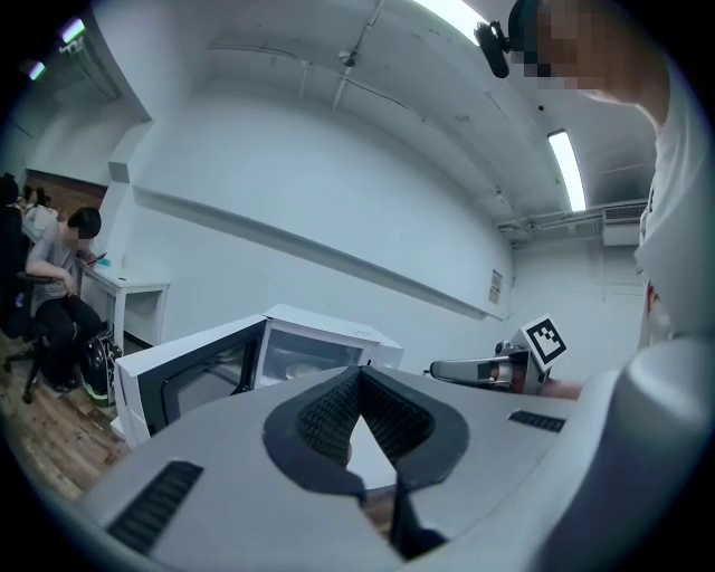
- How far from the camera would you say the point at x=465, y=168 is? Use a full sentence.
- Looking through the camera, the point at x=465, y=168 is about 5.7 ft away.
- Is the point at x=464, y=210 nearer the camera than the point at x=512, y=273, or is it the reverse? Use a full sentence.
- Depth-wise, of the point at x=464, y=210 and the point at x=512, y=273, the nearer is the point at x=464, y=210.
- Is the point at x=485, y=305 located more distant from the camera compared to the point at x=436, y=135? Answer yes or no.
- yes
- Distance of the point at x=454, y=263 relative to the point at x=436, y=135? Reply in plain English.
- Straight-line distance, the point at x=436, y=135 to the point at x=454, y=263: 5.2 ft.
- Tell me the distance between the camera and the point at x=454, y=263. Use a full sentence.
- The range from the camera to the point at x=454, y=263 is 6.5 ft.
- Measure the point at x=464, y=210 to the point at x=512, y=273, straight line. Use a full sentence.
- Measured in 3D, the distance from the point at x=464, y=210 to the point at x=512, y=273 is 6.2 ft.
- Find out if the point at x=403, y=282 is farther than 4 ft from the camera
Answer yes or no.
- yes
